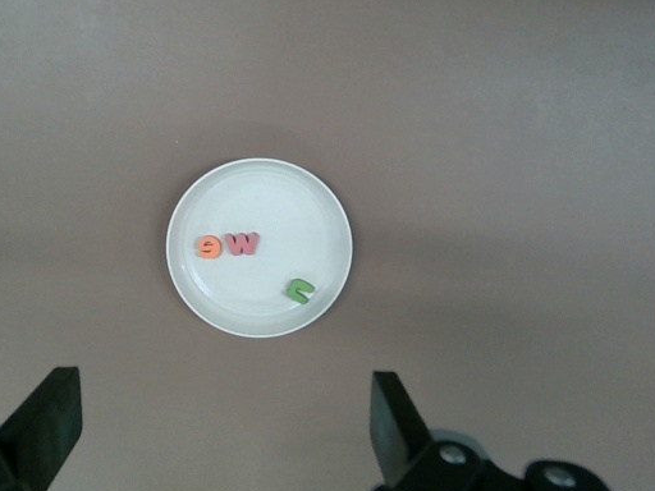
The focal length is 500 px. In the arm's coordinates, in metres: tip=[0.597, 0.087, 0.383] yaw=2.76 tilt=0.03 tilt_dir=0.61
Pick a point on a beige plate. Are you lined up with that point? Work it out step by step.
Beige plate: at (260, 193)
Going straight down, the gripper lands at: (256, 205)
Offset right in the picture ≈ 0.004 m
Offset up in the picture ≈ 0.014 m
Picture right, in the arm's axes = (cos(yaw), sin(yaw)) = (cos(2.76), sin(2.76)) = (-0.928, 0.372)
Picture up, in the arm's axes = (-sin(yaw), cos(yaw)) = (-0.372, -0.928)
Move = offset right * picture right + offset up * picture up = 0.004 * (-0.928, 0.372) + 0.014 * (-0.372, -0.928) = (-0.009, -0.012) m
Goal = tip + move = (0.597, 0.087) + (-0.009, -0.012) = (0.588, 0.075) m
Length of the move = sqrt((-0.009)^2 + (-0.012)^2) = 0.015 m
Lined up (within 0.02 m)? 0.015 < 0.02, so yes
